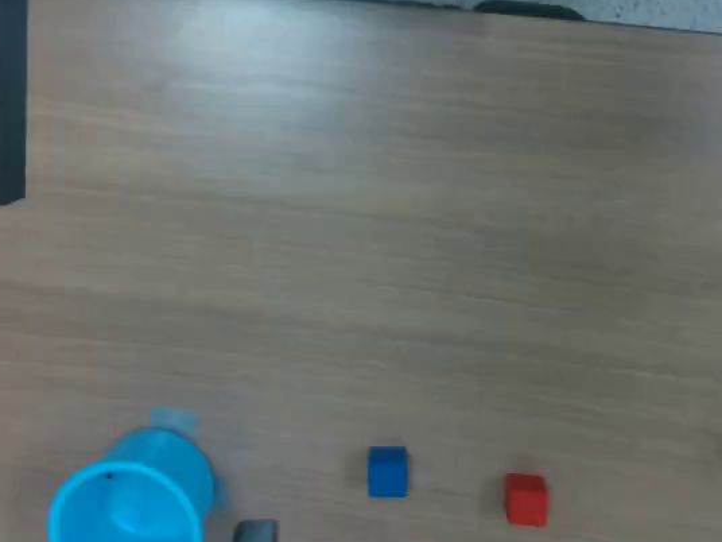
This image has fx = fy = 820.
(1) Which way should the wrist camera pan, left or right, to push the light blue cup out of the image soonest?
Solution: right
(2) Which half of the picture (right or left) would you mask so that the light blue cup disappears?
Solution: left
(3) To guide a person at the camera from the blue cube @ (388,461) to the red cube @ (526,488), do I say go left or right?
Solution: right
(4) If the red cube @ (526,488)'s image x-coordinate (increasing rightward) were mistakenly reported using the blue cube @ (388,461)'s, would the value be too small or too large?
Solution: too small
